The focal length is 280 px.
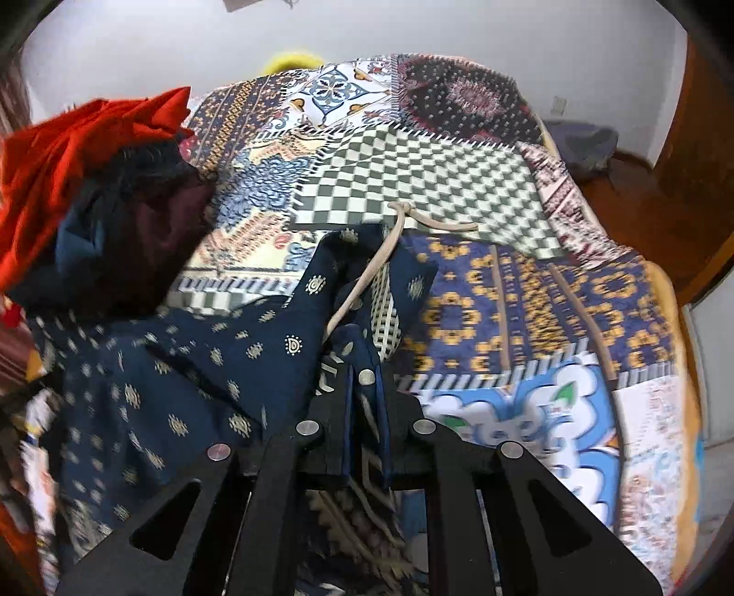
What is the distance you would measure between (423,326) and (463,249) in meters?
0.08

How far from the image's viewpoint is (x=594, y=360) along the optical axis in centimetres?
13.1

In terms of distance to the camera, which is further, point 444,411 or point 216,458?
point 444,411

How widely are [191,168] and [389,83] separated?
337 mm

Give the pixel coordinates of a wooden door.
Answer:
(702,193)

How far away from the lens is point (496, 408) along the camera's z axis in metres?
0.16

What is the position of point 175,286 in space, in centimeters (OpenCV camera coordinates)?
(-17.9, -1.8, 23.3)

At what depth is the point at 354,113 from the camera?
13.63 inches

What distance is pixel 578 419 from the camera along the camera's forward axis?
0.12 meters

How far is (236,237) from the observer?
9.39 inches

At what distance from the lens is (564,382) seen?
0.14 meters

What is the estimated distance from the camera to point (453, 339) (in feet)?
0.66

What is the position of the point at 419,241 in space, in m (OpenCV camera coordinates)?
(0.050, -0.053, 0.230)

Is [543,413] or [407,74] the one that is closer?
[543,413]

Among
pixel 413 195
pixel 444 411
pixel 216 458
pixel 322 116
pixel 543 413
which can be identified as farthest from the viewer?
pixel 322 116

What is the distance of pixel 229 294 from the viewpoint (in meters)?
0.22

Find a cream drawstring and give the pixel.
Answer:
[367, 275]

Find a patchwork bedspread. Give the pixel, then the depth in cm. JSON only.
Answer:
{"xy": [505, 294], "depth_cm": 20.9}

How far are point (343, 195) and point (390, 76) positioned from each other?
1.052ft

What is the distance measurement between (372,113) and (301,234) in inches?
9.81
